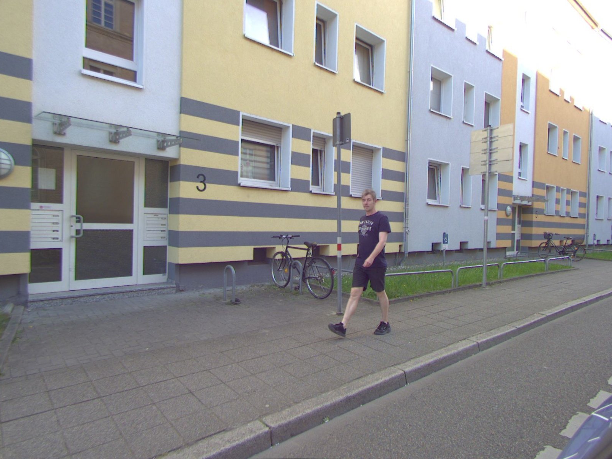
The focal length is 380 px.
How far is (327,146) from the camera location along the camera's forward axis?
9.12m

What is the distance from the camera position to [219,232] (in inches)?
276

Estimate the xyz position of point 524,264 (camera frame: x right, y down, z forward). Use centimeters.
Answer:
(674, 104, 1189)

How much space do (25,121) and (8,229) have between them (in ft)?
4.59

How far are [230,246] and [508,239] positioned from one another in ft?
40.4

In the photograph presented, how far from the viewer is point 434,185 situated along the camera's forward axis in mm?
12841

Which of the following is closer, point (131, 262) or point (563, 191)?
point (131, 262)

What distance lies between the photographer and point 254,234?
24.6ft

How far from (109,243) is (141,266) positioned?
65 cm

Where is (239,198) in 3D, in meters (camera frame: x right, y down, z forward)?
(-1.28, -0.57, 7.30)

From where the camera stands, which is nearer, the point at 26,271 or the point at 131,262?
the point at 26,271

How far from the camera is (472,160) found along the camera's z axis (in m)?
8.98

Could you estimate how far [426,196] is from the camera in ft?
38.2

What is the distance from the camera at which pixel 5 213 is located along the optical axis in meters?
4.88

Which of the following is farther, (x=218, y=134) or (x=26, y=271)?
(x=218, y=134)

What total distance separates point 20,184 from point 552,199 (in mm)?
20718

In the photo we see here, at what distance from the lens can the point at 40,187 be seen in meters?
5.50

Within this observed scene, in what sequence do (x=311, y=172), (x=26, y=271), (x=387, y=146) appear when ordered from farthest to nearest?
1. (x=387, y=146)
2. (x=311, y=172)
3. (x=26, y=271)

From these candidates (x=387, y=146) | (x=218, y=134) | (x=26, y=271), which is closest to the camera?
(x=26, y=271)

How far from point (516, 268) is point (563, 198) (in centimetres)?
1102

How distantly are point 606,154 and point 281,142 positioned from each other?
931 inches

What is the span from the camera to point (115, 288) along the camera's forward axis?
6059 millimetres

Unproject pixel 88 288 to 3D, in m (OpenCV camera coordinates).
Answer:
(-3.41, 0.89, 5.89)
